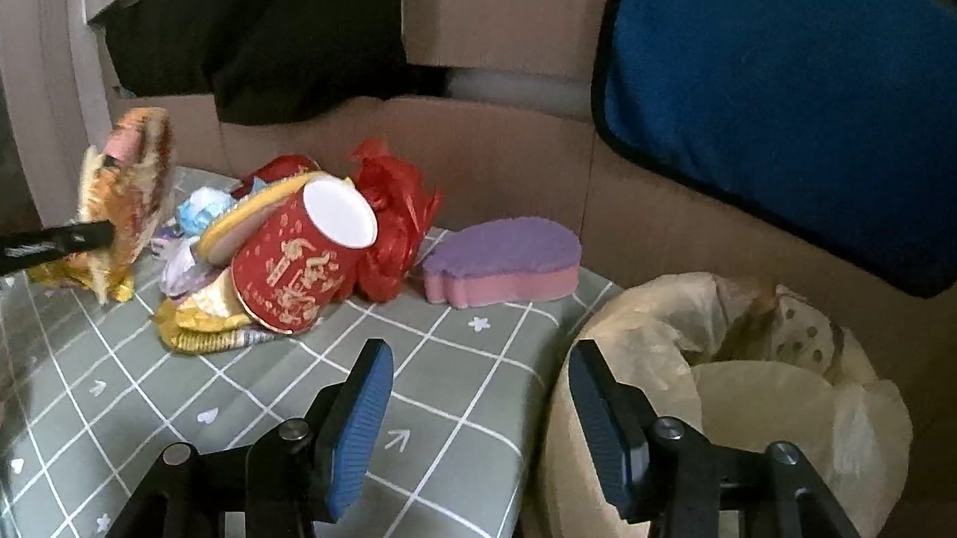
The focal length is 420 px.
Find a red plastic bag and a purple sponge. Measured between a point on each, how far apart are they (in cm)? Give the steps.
Red plastic bag: at (395, 222), depth ≈ 25.4 cm
Purple sponge: at (510, 259), depth ≈ 27.1 cm
Difference in the image plane ≈ 7.6 cm
Depth difference = 27.1 − 25.4 = 1.7 cm
Total distance = √(difference in the image plane² + depth difference²) = √(7.6² + 1.7²) = 7.8 cm
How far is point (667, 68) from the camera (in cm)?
21.7
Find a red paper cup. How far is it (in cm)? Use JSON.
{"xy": [300, 262], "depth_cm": 20.3}
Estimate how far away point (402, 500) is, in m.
0.157
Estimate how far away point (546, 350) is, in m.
0.242
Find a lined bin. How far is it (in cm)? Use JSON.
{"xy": [747, 390], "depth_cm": 17.4}
